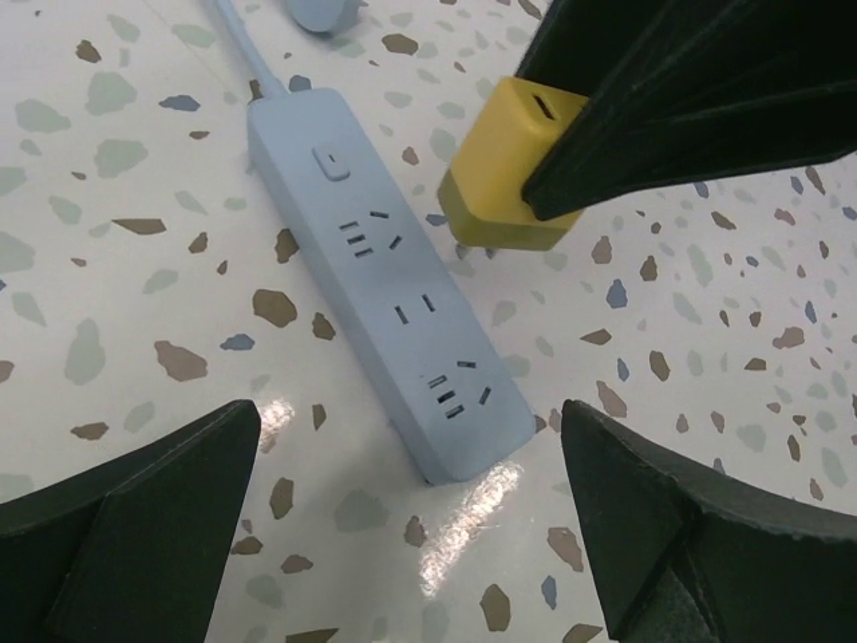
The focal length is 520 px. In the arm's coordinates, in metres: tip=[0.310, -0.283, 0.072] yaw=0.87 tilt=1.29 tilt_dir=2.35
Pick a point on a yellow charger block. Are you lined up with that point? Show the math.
Yellow charger block: pixel (525, 117)
Where the gripper would land, going straight down: (366, 452)
Offset right in the image ≈ 0.015 m
Offset up in the image ≈ 0.065 m
Image right, in the arm's axes = (cos(yaw), sin(yaw)) = (cos(0.87), sin(0.87)) = (0.645, 0.764)
Image up, in the arm's axes = (-sin(yaw), cos(yaw)) = (-0.764, 0.645)
Move = offset right × image right + offset up × image up = 0.015 × (0.645, 0.764) + 0.065 × (-0.764, 0.645) = (-0.040, 0.053) m
Goal = tip + move = (0.310, -0.283) + (-0.040, 0.053) = (0.270, -0.230) m
Distance to move = √((-0.040)² + 0.053²) = 0.066 m
Lined up (within 0.02 m)? 0.066 ≥ 0.02, so no
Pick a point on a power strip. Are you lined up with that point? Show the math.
Power strip: pixel (459, 411)
Where the gripper would land, going straight down: (366, 452)
Offset right in the image ≈ 0.029 m
Offset up in the image ≈ 0.012 m
Image right, in the arm's axes = (cos(yaw), sin(yaw)) = (cos(0.87), sin(0.87)) = (0.645, 0.764)
Image up, in the arm's axes = (-sin(yaw), cos(yaw)) = (-0.764, 0.645)
Move = offset right × image right + offset up × image up = 0.029 × (0.645, 0.764) + 0.012 × (-0.764, 0.645) = (0.010, 0.030) m
Goal = tip + move = (0.310, -0.283) + (0.010, 0.030) = (0.320, -0.253) m
Distance to move = √(0.010² + 0.030²) = 0.032 m
Lined up (within 0.02 m)? 0.032 ≥ 0.02, so no
